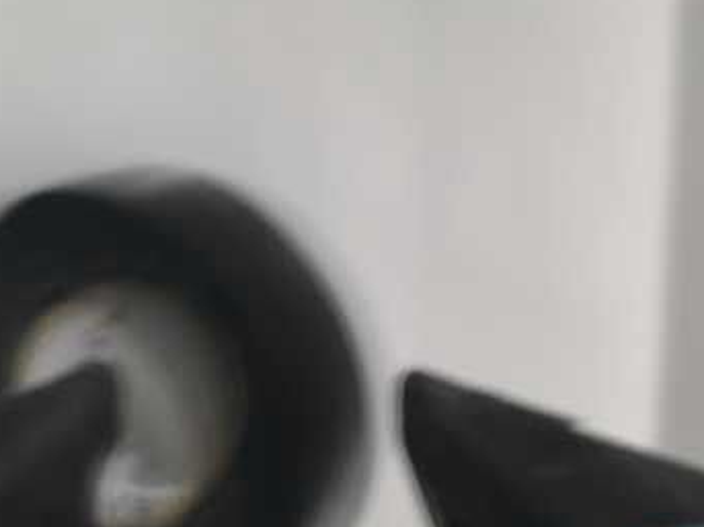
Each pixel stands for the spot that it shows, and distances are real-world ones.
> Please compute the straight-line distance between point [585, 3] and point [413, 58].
Estimated: 1.2 inches.
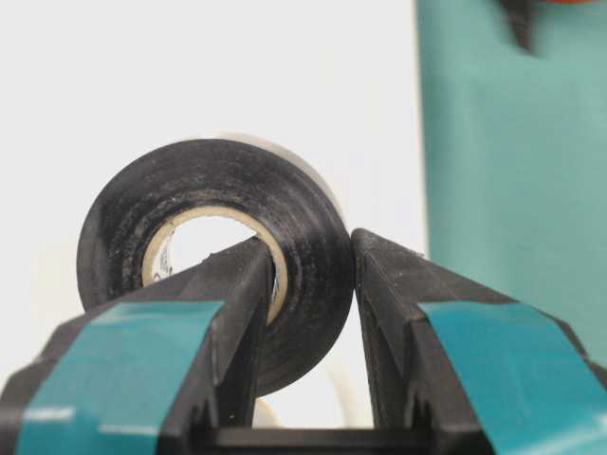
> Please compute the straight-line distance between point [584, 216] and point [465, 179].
Estimated: 1.8 inches.
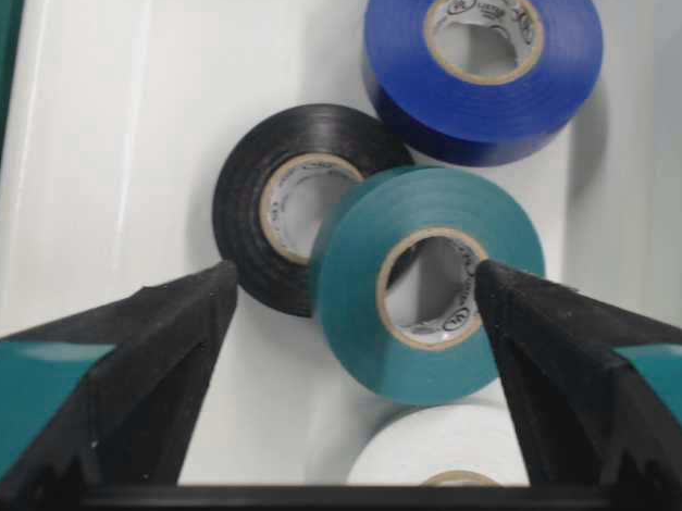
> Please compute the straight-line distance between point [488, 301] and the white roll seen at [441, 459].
Estimated: 3.0 inches.
